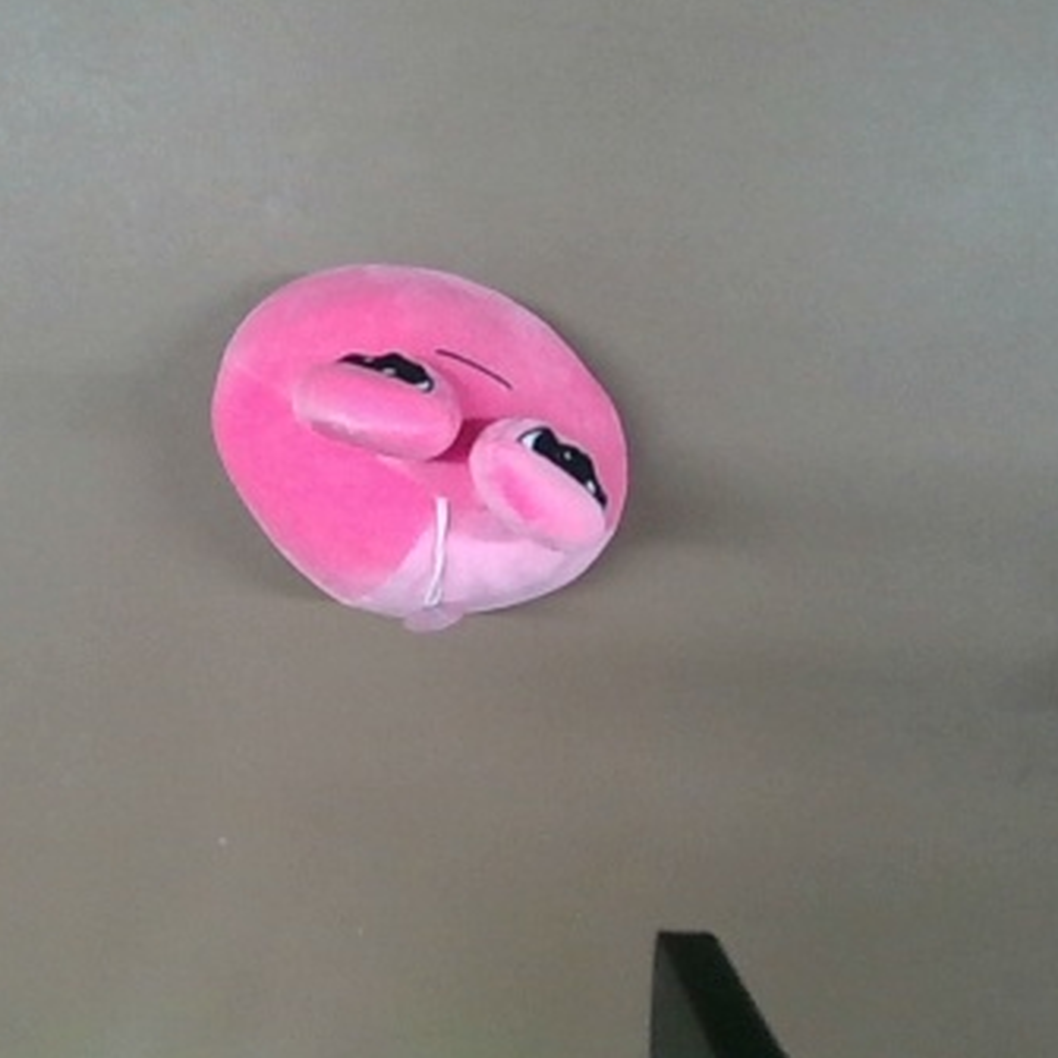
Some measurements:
Before I pick it up, is the pink toy @ (414,439) wider than 29 centimetres? Reply YES or NO.
NO
How far into the scene is the pink toy @ (414,439), counting from the camera in centimetres? A rough figure will do. Say it as you would aloud.
Forty-four centimetres
